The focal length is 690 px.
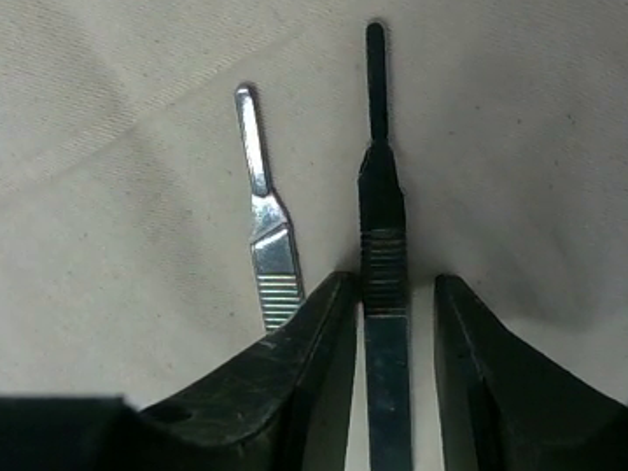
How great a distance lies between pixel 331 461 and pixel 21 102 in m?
0.086

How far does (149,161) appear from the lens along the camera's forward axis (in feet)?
0.448

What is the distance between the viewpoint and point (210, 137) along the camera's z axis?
0.131 m

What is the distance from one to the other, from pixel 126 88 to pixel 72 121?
0.046 feet

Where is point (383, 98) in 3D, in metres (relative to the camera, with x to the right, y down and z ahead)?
(0.012, -0.024, 0.120)

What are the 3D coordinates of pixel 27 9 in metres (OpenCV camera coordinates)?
(-0.049, -0.039, 0.123)

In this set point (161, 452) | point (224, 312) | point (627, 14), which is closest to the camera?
point (161, 452)

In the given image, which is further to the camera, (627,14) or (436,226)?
(436,226)

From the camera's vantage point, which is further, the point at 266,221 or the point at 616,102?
the point at 266,221

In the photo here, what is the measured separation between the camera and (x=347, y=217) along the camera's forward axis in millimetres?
136

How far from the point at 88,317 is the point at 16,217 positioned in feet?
0.092

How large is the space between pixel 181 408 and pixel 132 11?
7.2 centimetres

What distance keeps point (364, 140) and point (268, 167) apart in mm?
20

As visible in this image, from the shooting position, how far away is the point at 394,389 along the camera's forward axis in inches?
6.18

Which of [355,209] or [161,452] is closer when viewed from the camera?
[161,452]

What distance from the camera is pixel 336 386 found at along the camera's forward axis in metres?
0.119

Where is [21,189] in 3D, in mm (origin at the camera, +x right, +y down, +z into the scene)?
(-58, -9, 145)

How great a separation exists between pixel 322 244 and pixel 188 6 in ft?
0.171

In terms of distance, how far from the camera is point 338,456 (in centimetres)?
12.4

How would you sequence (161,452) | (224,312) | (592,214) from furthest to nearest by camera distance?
(224,312) → (592,214) → (161,452)

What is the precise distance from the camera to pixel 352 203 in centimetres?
13.4

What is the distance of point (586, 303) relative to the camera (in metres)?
0.137

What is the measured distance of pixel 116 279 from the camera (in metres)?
0.155
